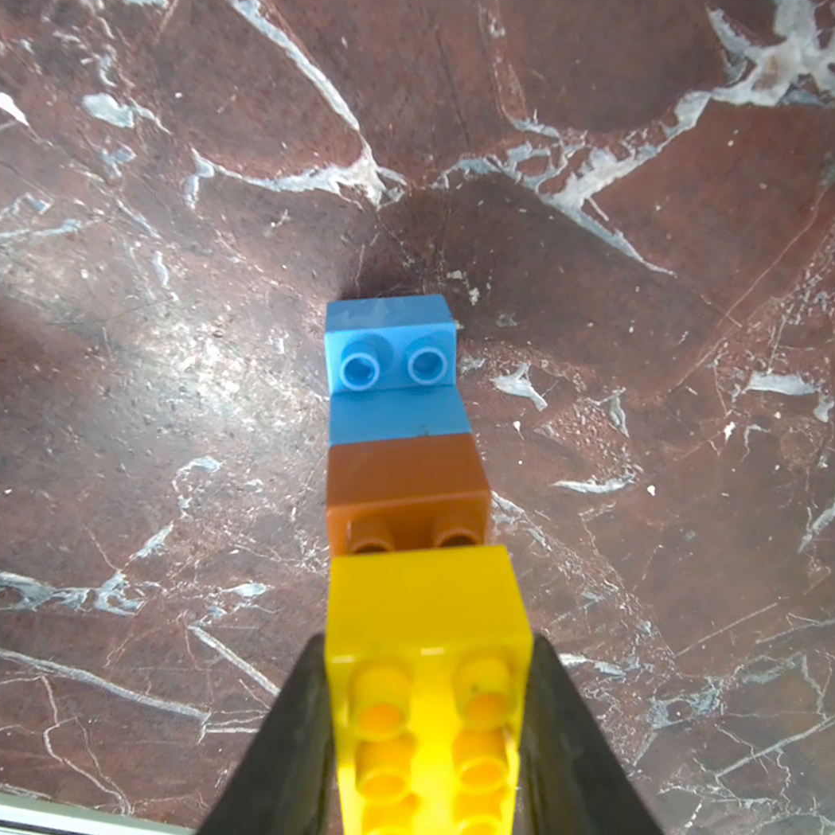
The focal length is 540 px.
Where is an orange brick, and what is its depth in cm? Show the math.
Position in the image: (407, 491)
Edge pixels: (327, 500), (488, 487)
Size in the image = √((488 − 327)² + (500 − 487)²) = 162 px
Real size ≈ 3.1 cm
Distance = focal length × real size / size in the image = 540 × 3.1 / 162 = 10.3 cm
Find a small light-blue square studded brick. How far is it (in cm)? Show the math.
Position in the image: (392, 338)
Edge pixels: (326, 349), (455, 338)
Size in the image = √((455 − 326)² + (349 − 338)²) = 129 px
Real size ≈ 3.1 cm
Distance = focal length × real size / size in the image = 540 × 3.1 / 129 = 13.0 cm
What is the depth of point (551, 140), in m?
0.17
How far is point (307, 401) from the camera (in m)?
0.20
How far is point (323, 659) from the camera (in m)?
0.09
